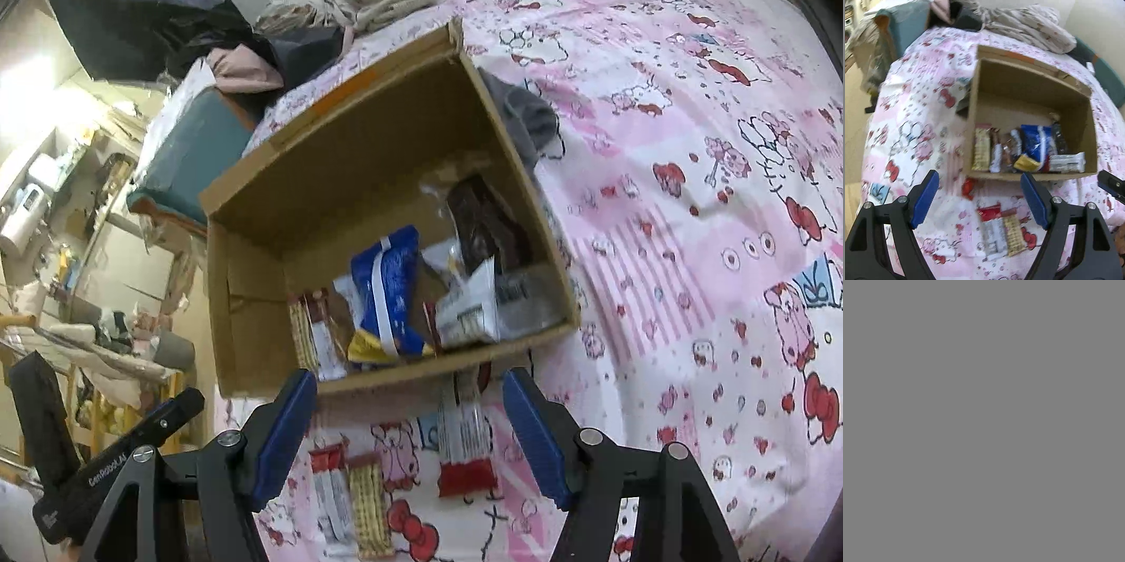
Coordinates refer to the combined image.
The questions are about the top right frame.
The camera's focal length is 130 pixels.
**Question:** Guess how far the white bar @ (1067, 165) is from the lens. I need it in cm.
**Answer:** about 24.3 centimetres

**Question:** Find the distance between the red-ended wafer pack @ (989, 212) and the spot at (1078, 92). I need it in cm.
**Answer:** about 31.1 centimetres

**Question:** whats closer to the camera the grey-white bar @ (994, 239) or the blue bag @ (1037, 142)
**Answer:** the grey-white bar

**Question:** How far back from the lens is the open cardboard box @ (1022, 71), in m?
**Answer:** about 0.208 metres

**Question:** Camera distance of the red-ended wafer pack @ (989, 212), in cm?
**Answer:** about 21.0 centimetres

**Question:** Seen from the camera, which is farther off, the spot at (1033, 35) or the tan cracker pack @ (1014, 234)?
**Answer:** the spot at (1033, 35)

